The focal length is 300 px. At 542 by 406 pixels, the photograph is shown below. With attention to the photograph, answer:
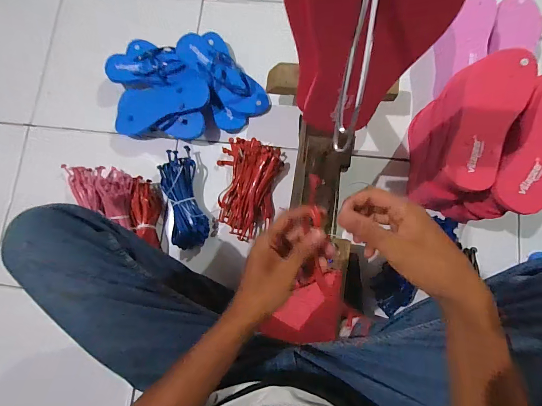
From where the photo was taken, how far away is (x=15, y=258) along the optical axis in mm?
352

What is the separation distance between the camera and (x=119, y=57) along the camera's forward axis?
0.719m

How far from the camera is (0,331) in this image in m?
0.740

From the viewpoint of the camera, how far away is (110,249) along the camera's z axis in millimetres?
391

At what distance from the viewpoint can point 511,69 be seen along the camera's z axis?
1.550 ft

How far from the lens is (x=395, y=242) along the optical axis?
10.31 inches

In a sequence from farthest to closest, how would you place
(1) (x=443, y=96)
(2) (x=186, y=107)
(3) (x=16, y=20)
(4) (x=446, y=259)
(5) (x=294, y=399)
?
(3) (x=16, y=20) > (2) (x=186, y=107) > (1) (x=443, y=96) > (5) (x=294, y=399) > (4) (x=446, y=259)

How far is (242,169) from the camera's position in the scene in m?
0.680

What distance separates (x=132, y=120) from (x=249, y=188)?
1.068 ft

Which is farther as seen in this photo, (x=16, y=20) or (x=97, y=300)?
(x=16, y=20)

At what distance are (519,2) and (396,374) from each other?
0.781m

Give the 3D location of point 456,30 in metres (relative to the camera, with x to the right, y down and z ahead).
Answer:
(0.385, -0.360, 0.620)

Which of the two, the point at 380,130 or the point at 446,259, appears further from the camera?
the point at 380,130

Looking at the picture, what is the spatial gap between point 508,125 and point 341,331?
0.443m

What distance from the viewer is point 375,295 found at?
0.629 m

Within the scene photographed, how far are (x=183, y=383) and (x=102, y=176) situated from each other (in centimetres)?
54.2

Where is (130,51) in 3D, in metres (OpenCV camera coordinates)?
(-0.346, -0.372, 0.733)

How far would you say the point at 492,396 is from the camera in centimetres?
25.4

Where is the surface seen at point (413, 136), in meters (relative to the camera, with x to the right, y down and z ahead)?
(0.315, -0.146, 0.659)

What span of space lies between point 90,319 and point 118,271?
0.213ft

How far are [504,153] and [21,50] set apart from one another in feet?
4.971

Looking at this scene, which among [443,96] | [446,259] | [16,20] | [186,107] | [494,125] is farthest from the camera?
[16,20]

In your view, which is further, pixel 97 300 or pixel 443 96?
pixel 443 96
